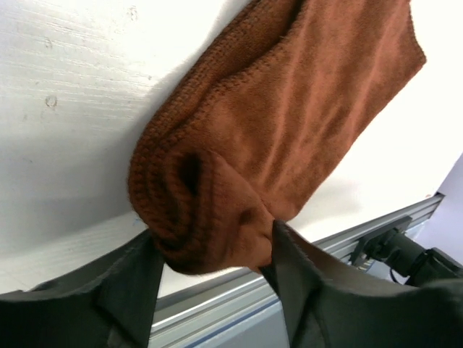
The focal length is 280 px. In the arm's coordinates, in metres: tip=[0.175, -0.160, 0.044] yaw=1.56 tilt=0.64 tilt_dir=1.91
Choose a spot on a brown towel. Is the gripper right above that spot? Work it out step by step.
Brown towel: at (269, 110)
Spot straight below the gripper: (220, 223)
Gap right in the image ≈ 0.047 m
Gap up in the image ≈ 0.045 m
Image right, in the arm's axes = (cos(yaw), sin(yaw)) = (cos(1.56), sin(1.56)) = (0.011, 1.000)
Image up, in the arm's axes = (-sin(yaw), cos(yaw)) = (-1.000, 0.011)
Move = gap right × image right + gap up × image up = 0.047 × (0.011, 1.000) + 0.045 × (-1.000, 0.011) = (-0.044, 0.047) m
New position = tip + move = (0.175, -0.160) + (-0.044, 0.047) = (0.131, -0.113) m
Length of the move = √((-0.044)² + 0.047²) = 0.064 m
Lined up (within 0.02 m)? 0.064 ≥ 0.02, so no
